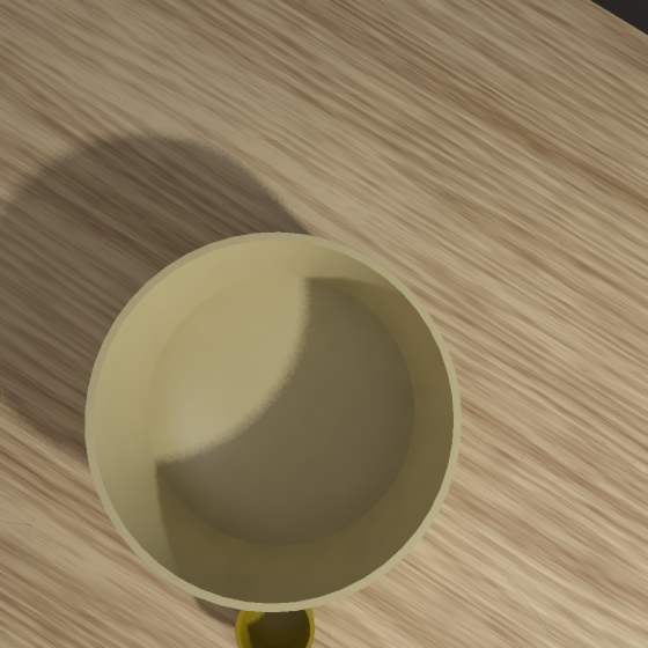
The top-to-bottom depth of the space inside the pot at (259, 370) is 10 centimeters.
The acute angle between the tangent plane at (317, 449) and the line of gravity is 90 degrees.
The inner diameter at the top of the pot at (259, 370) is 20 centimeters.
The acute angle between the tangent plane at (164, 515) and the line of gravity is 1 degree.
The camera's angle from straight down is 6 degrees.
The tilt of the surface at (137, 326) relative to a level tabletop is 89 degrees.
